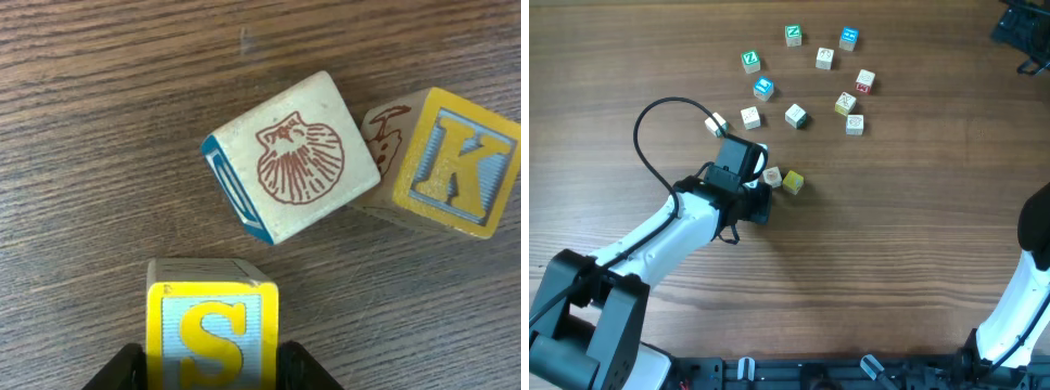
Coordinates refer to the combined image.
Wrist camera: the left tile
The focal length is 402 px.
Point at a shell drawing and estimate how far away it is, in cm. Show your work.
Position in the image: (290, 171)
Edges: (261, 181), (338, 136)
Span in the image = sqrt((338 - 261)^2 + (181 - 136)^2) = 89 px
Real span: about 2.1 cm
Depth = focal length * real span / span in the image = 402 * 2.1 / 89 = 9.5 cm
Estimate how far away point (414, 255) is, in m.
0.13
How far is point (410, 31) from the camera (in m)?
0.12
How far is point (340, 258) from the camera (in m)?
0.12
